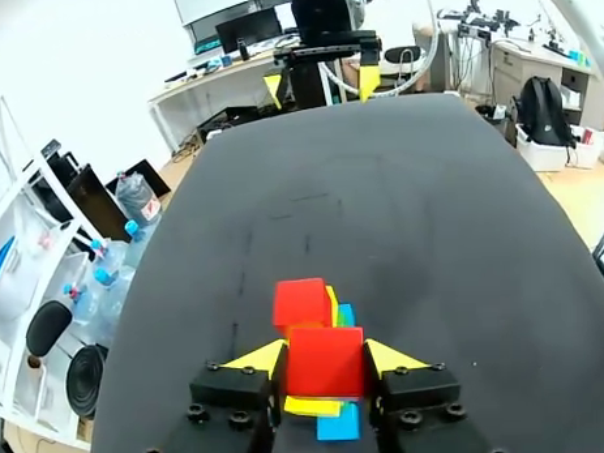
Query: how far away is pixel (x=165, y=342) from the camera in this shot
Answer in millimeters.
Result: 296 millimeters.
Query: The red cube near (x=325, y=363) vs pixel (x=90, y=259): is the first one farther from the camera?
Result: No.
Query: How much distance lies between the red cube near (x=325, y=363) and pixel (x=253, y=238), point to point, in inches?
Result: 11.7 inches.
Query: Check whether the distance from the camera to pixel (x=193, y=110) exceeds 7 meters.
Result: No.
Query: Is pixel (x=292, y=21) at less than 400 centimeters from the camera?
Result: Yes.
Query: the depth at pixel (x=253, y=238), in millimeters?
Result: 385 millimeters.
